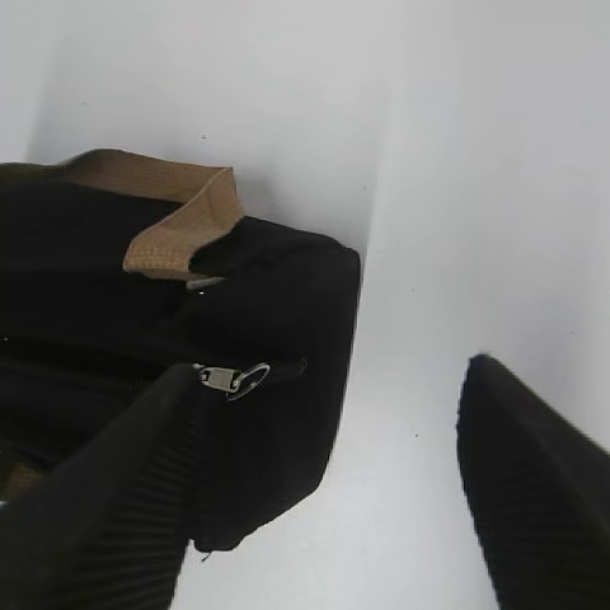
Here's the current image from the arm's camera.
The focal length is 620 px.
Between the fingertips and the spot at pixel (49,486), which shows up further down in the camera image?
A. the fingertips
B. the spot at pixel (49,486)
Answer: B
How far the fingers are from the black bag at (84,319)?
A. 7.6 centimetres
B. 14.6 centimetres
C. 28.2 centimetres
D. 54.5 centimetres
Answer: B
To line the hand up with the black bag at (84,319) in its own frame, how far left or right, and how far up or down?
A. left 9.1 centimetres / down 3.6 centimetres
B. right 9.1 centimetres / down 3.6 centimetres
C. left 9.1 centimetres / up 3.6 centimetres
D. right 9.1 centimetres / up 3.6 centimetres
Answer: A
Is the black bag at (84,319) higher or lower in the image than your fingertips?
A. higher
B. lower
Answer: A
